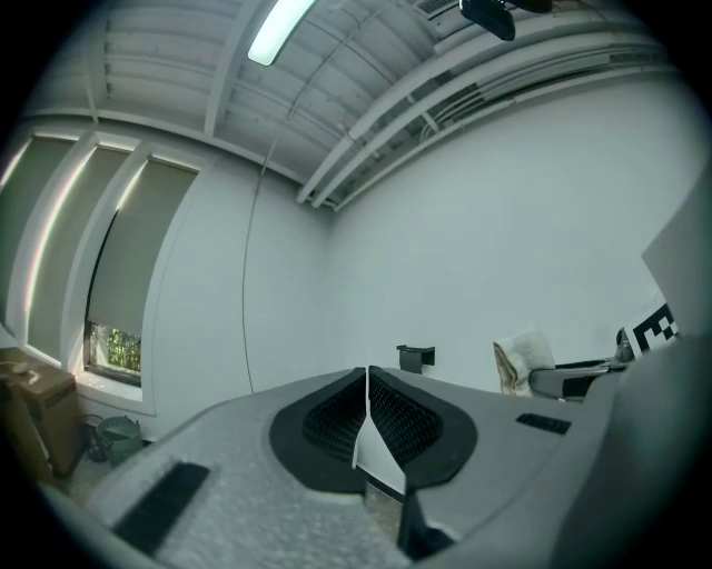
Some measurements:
Pixel (314, 306) and pixel (283, 363): which is further from the camera? Pixel (314, 306).
Pixel (373, 136) and pixel (419, 269): which is further from the camera? Pixel (373, 136).
Pixel (298, 230) and pixel (399, 337): which is further from the camera? Pixel (298, 230).
